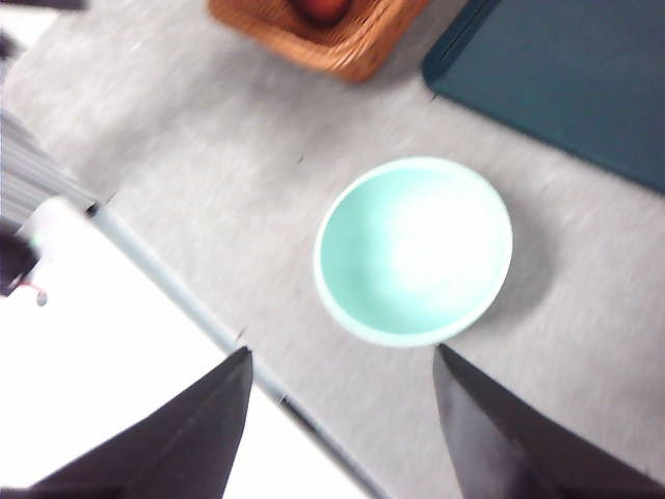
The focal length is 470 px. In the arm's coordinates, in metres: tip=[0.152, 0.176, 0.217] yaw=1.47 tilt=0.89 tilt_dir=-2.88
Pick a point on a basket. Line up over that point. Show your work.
Basket: at (351, 49)
Where the gripper would land: (467, 425)
Gap right in the picture ~ -0.045 m
Gap up in the picture ~ 0.256 m
Picture right, in the arm's axes = (cos(yaw), sin(yaw)) = (cos(1.47), sin(1.47)) = (0.101, 0.995)
Picture up, in the arm's axes = (-sin(yaw), cos(yaw)) = (-0.995, 0.101)
Move = gap right * picture right + gap up * picture up = -0.045 * (0.101, 0.995) + 0.256 * (-0.995, 0.101) = (-0.259, -0.019) m
Goal = tip + move = (0.152, 0.176) + (-0.259, -0.019) = (-0.107, 0.157) m
Distance to move = sqrt((-0.259)**2 + (-0.019)**2) = 0.260 m
Lined up already (within 0.02 m)? 0.260 >= 0.02, so no
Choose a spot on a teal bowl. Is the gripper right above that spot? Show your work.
Teal bowl: at (414, 246)
Where the gripper would land: (467, 425)
Gap right in the picture ~ -0.023 m
Gap up in the picture ~ 0.121 m
Picture right, in the arm's axes = (cos(yaw), sin(yaw)) = (cos(1.47), sin(1.47)) = (0.101, 0.995)
Picture up, in the arm's axes = (-sin(yaw), cos(yaw)) = (-0.995, 0.101)
Move = gap right * picture right + gap up * picture up = -0.023 * (0.101, 0.995) + 0.121 * (-0.995, 0.101) = (-0.123, -0.011) m
Goal = tip + move = (0.152, 0.176) + (-0.123, -0.011) = (0.029, 0.165) m
Distance to move = sqrt((-0.123)**2 + (-0.011)**2) = 0.123 m
Lined up (within 0.02 m)? 0.123 >= 0.02, so no
